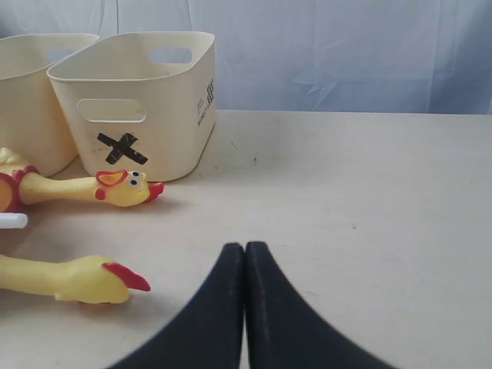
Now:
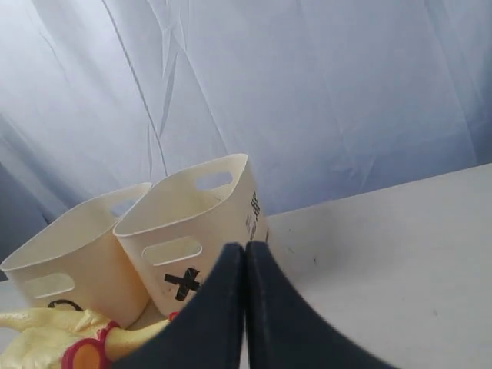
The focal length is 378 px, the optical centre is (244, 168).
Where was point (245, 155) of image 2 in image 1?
[212, 36]
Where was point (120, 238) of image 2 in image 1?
[53, 81]
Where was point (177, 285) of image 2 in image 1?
[111, 147]
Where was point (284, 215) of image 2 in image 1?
[234, 112]
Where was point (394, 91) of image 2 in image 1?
[382, 15]
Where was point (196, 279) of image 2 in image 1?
[132, 146]
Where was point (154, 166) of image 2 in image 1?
[105, 20]
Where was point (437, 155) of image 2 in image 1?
[395, 95]
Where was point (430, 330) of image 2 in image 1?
[344, 241]
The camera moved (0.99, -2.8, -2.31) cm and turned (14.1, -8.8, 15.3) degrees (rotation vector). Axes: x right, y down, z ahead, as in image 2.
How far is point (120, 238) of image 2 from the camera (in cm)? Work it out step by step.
In image 1: (53, 81)
Lens distortion: small
Corrected for the turn = (53, 81) rotated by (-14.1, 8.8, -15.3) degrees = (119, 219)
Parallax in y = 219 - 238 = -19 px
Pixels from centre = 219 - 168 = 51 px
Depth = (focal length · move down - pixels from centre · move ahead) / parallax = (378 · (-2.8) - 51 · (-2.31)) / (-19) = (-1058.4 - (-117.81)) / (-19) = -940.59 / (-19) = 49.5 cm
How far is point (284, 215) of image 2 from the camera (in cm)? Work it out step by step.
In image 1: (234, 112)
Lens distortion: small
Corrected for the turn = (234, 112) rotated by (-14.1, 8.8, -15.3) degrees = (290, 201)
Parallax in y = 201 - 215 = -14 px
Pixels from centre = 201 - 168 = 33 px
Depth = (focal length · move down - pixels from centre · move ahead) / parallax = (378 · (-2.8) - 33 · (-2.31)) / (-14) = (-1058.4 - (-76.23)) / (-14) = -982.17 / (-14) = 70.2 cm
